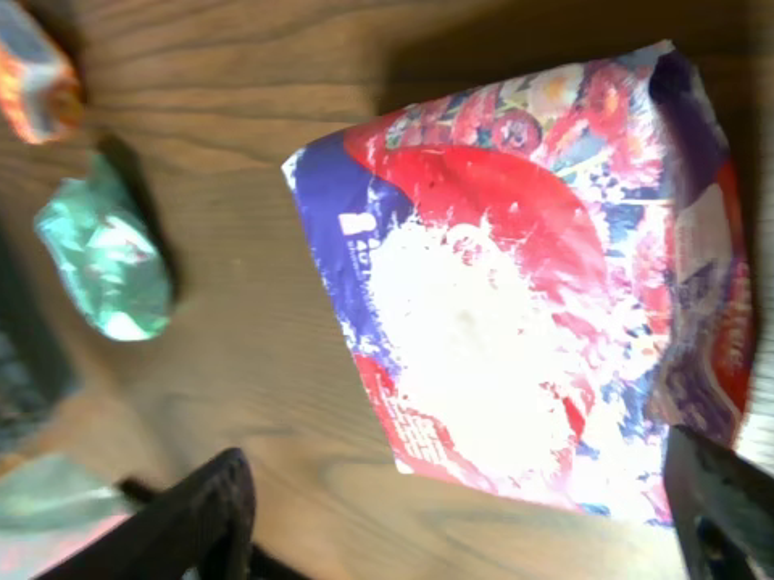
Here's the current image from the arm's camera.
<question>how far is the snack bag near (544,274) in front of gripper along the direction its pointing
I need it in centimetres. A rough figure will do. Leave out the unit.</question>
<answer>4</answer>
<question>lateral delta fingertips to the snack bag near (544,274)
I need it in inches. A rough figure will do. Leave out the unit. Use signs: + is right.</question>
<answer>1</answer>
